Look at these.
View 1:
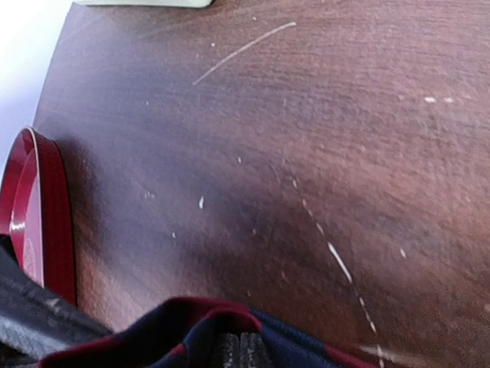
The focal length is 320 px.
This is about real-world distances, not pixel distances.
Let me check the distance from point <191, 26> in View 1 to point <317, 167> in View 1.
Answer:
10.3 cm.
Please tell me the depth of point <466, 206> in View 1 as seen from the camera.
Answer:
6.6 cm.
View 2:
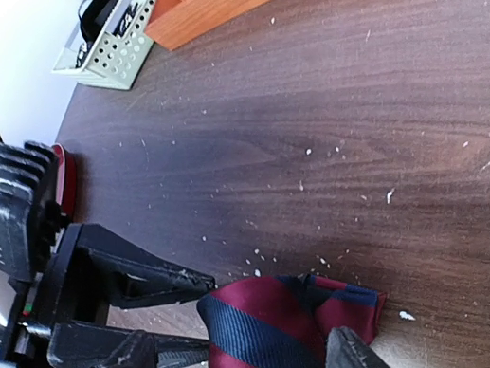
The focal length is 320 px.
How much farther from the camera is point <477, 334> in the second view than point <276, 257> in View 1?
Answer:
2.1 cm.
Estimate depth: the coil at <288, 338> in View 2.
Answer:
12.6 cm.
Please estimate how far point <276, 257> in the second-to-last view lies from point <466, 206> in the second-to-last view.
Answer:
5.9 cm.
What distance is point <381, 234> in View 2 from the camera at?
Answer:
17.2 cm.
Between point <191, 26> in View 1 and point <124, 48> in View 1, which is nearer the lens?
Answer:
Point <191, 26> in View 1.
